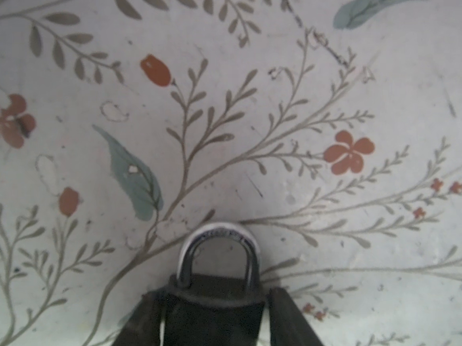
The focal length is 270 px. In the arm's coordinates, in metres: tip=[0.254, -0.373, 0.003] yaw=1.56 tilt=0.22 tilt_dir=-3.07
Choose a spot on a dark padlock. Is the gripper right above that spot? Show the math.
Dark padlock: at (209, 328)
Spot straight below the gripper: (215, 306)
Gap right in the picture ≈ -0.001 m
Gap up in the picture ≈ 0.000 m
Picture right, in the arm's axes = (cos(yaw), sin(yaw)) = (cos(1.56), sin(1.56)) = (0.011, 1.000)
Picture up, in the arm's axes = (-sin(yaw), cos(yaw)) = (-1.000, 0.011)
Move = gap right × picture right + gap up × picture up = -0.001 × (0.011, 1.000) + 0.000 × (-1.000, 0.011) = (0.000, -0.001) m
Target = tip + move = (0.254, -0.373) + (0.000, -0.001) = (0.254, -0.374) m
Length of the move = √(0.000² + (-0.001)²) = 0.001 m
Lined up (within 0.02 m)? 0.001 < 0.02, so yes
